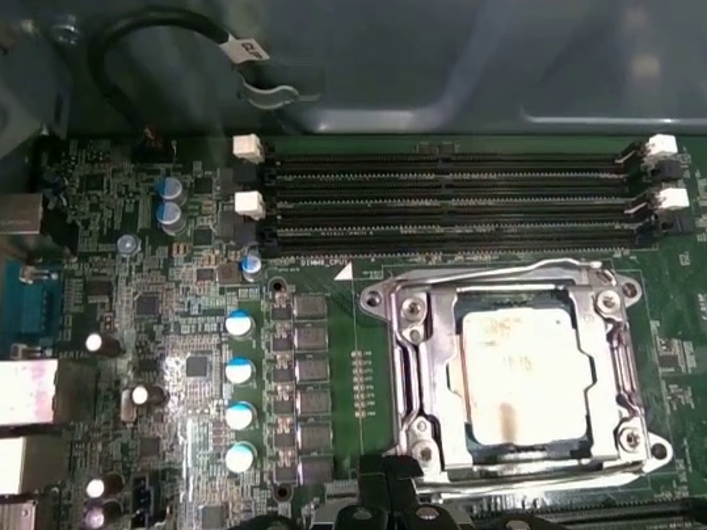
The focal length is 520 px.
**Which of these is closer to the viewer: the surface at <42, 223> or the surface at <547, 129>?**
The surface at <42, 223>.

**I want to know how far the pale silver cpu at <520, 377> is from the cpu cover at <415, 354>.**
1.4 inches.

**please estimate depth for the cpu cover at <415, 354>**
6.7 inches.

**Could you estimate how far the pale silver cpu at <520, 377> is from the camera?**
6.6 inches.

**Find the real distance, not the image one, between the surface at <95, 159> and the surface at <278, 364>.**
3.8 inches.

